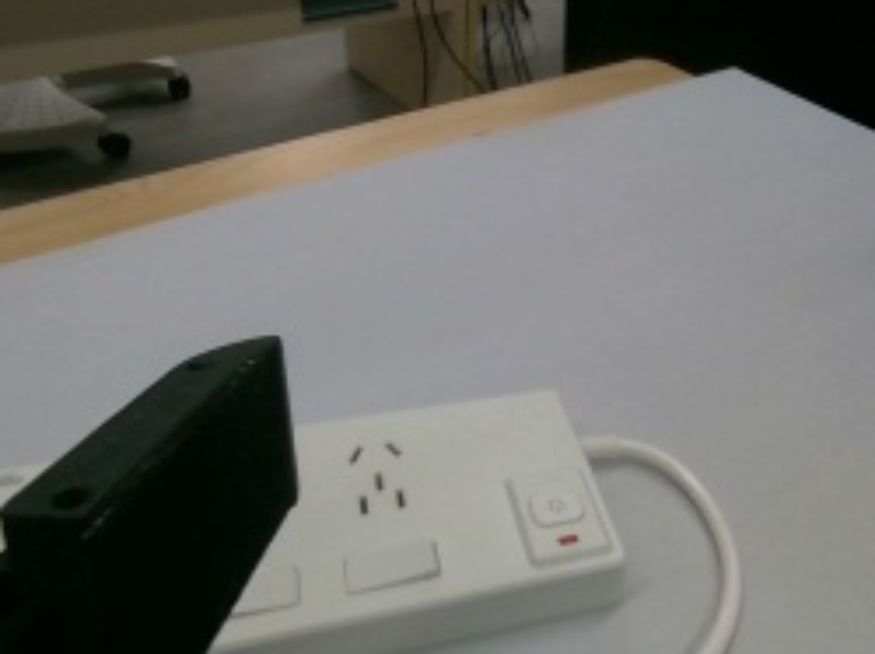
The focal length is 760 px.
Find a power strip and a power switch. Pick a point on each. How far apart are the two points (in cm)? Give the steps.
Power strip: at (446, 540), depth ≈ 25.4 cm
Power switch: at (554, 505), depth ≈ 26.6 cm
Difference across the image ≈ 3.7 cm
Depth difference = 26.6 − 25.4 = 1.2 cm
Distance = √(difference across the image² + depth difference²) = √(3.7² + 1.2²) = 3.9 cm
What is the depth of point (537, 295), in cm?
40.3
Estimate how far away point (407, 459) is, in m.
0.279
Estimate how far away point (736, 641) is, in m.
0.259
